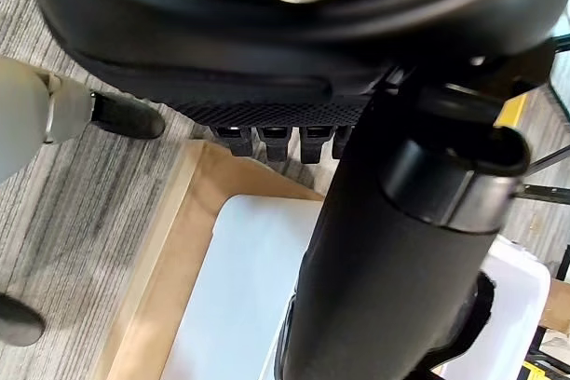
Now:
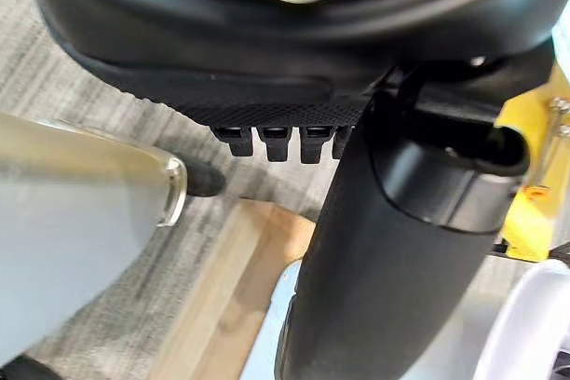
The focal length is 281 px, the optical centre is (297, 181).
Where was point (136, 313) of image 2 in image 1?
[95, 251]
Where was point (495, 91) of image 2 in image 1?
on the gripper
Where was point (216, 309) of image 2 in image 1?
[161, 241]
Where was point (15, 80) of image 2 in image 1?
out of view
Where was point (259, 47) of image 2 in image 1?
on the gripper
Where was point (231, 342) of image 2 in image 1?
[178, 267]
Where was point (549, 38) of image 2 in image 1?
on the gripper
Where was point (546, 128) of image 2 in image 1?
hidden
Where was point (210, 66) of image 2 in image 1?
on the gripper
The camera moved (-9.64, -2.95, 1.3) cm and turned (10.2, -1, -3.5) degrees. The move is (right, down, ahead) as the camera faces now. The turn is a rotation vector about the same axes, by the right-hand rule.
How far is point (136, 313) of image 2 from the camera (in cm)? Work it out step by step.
In image 1: (95, 251)
Lens distortion: small
With the camera's turn undone = (95, 251) rotated by (-10.2, 1, 3.5) degrees = (85, 293)
Disparity in x = 85 - 136 = -51 px
Pixels from centre = 85 - 297 = -212 px
Depth = (focal length · move right - pixels from centre · move ahead) / disparity = (281 · (-9.64) - (-212) · 1.3) / (-51) = (-2708.84 - (-275.6)) / (-51) = -2433.24 / (-51) = 47.7 cm
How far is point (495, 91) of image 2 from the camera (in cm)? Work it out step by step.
In image 1: it moves with the camera, so can't triangulate
Depth by eye ≈ 5.4 cm
